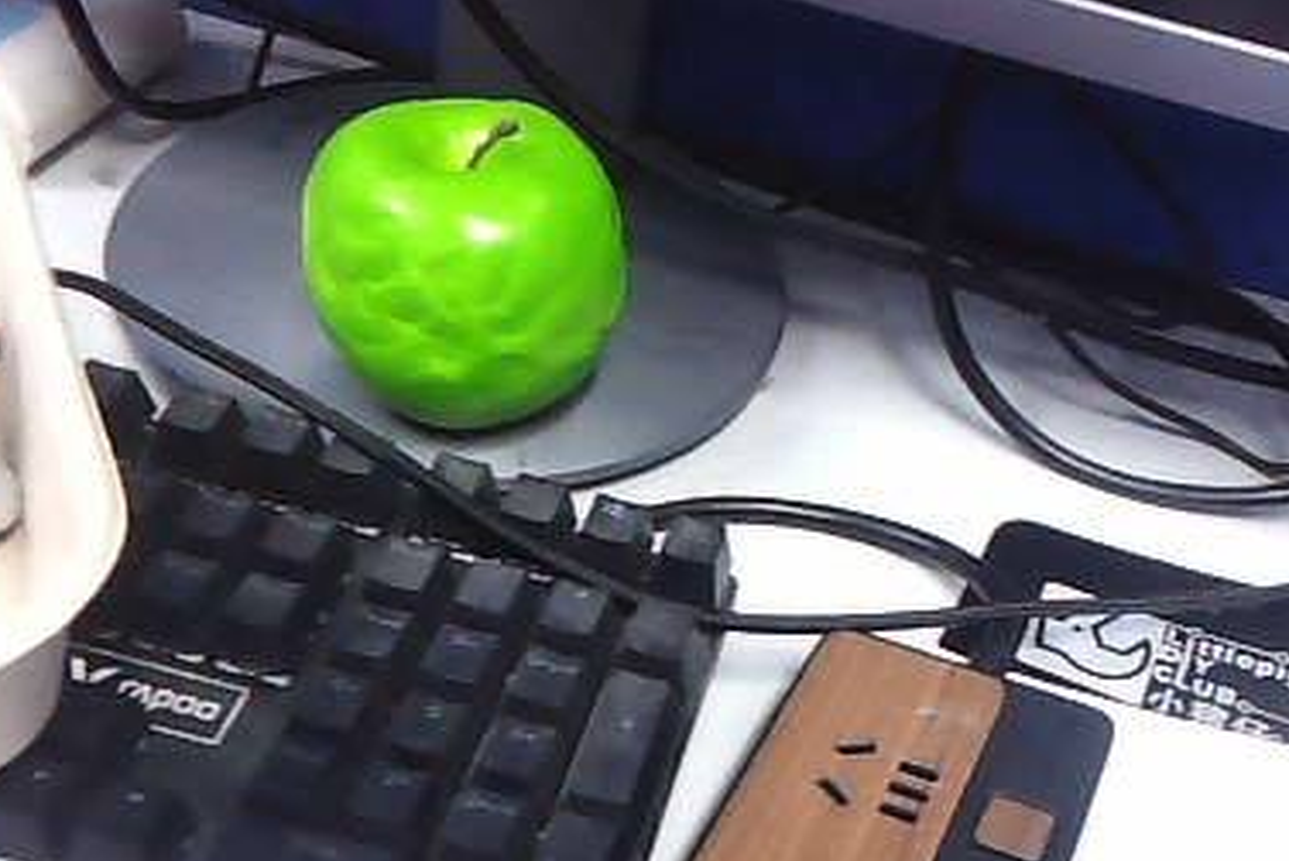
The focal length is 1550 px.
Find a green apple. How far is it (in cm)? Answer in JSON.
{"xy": [464, 258], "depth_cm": 36.3}
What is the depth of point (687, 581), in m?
0.354
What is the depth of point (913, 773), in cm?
33.2
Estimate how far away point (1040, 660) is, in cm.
40.4
